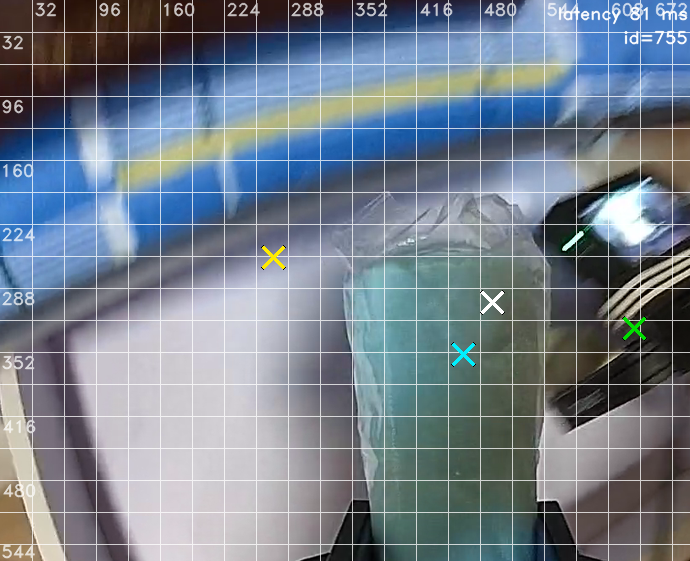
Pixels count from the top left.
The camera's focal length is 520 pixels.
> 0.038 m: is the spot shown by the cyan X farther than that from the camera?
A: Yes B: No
A
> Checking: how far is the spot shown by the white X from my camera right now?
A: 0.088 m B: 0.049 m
A
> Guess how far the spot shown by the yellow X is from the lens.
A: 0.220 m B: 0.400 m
B
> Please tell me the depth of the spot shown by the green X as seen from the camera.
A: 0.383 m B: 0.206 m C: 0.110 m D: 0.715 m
B
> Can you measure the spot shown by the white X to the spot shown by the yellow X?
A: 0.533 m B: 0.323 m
B
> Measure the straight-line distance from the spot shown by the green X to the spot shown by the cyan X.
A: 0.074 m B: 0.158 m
B
